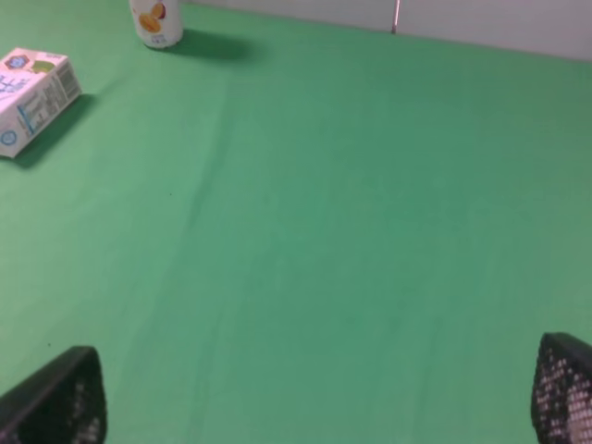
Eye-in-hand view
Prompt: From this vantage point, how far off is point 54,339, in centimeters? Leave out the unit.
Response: 40.6

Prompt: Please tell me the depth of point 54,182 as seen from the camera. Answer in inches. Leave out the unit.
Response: 20.0

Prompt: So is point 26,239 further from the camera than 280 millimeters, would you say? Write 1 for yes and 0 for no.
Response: 1

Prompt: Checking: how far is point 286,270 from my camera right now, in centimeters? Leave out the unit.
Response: 44.9

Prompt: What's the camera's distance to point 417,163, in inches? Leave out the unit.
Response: 21.1

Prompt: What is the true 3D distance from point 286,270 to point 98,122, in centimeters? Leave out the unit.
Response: 26.2

